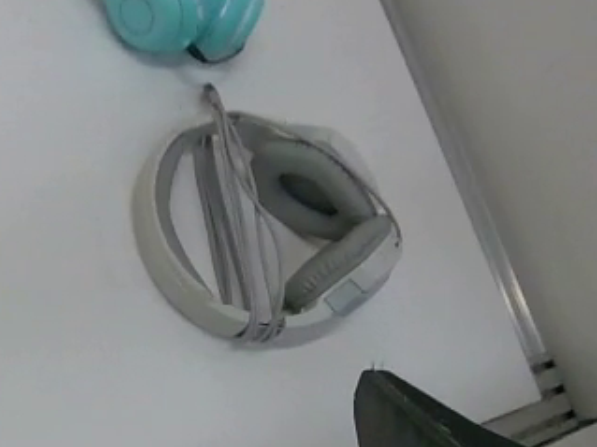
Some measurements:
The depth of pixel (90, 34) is 62.1 centimetres.
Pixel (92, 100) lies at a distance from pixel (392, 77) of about 40.1 centimetres.
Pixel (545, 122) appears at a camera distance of 88.4 centimetres.
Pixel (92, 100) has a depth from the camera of 59.3 centimetres.
